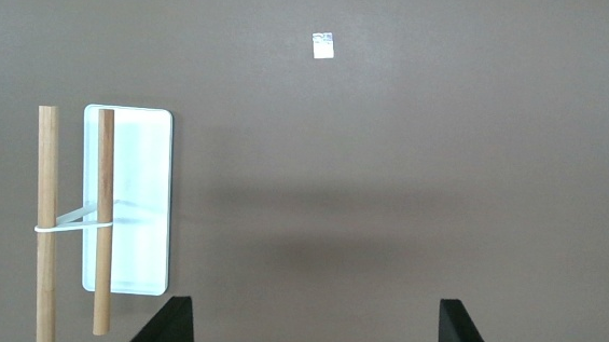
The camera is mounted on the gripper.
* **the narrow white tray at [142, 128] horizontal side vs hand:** Left.
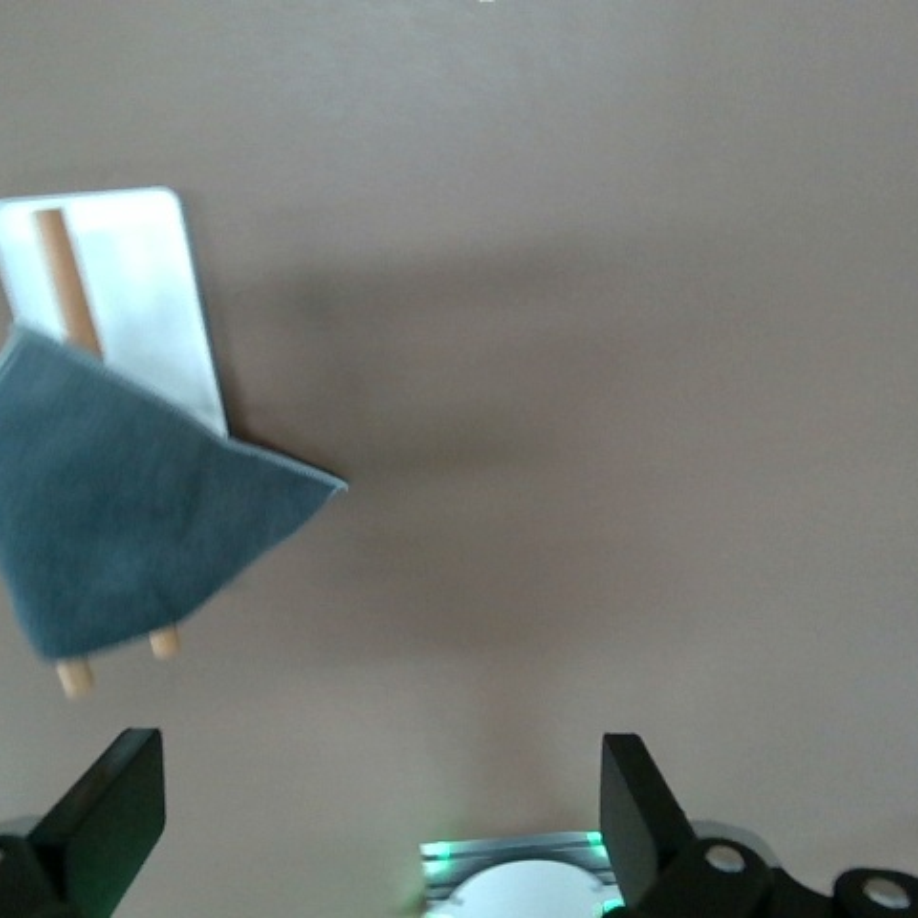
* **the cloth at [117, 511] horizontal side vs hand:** Left.
